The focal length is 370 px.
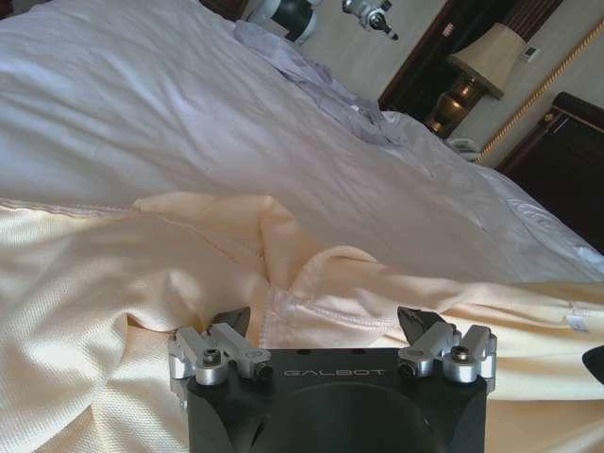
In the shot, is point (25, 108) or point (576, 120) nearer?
point (25, 108)

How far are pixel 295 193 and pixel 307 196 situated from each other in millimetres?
19

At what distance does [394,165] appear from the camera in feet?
3.346

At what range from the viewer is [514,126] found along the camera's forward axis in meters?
2.306

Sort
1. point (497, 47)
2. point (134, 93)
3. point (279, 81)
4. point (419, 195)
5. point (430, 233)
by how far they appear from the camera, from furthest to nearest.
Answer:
point (497, 47) > point (279, 81) > point (419, 195) > point (430, 233) > point (134, 93)

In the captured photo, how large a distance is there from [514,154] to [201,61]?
206.4 centimetres

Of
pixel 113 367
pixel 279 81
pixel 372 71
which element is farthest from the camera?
pixel 372 71

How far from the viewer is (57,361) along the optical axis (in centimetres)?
14.0

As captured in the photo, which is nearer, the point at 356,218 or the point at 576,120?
the point at 356,218

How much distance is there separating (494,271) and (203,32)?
0.880 m

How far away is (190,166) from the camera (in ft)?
1.384

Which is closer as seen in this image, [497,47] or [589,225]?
[589,225]

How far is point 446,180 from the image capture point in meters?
1.212

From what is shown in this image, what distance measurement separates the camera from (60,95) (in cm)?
35.9

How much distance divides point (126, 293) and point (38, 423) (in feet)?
0.176

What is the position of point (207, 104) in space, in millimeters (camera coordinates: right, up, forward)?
(-139, 183, 533)

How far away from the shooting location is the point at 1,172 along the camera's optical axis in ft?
0.794

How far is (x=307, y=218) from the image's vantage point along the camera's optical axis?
1.563 feet

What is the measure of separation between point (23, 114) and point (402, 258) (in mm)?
489

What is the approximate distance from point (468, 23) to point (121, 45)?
140.49 inches

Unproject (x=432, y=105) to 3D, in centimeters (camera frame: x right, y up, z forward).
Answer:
(120.1, 118.1, 345.9)

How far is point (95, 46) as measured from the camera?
464mm

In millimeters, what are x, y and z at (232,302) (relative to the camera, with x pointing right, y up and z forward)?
(-40, -39, 206)
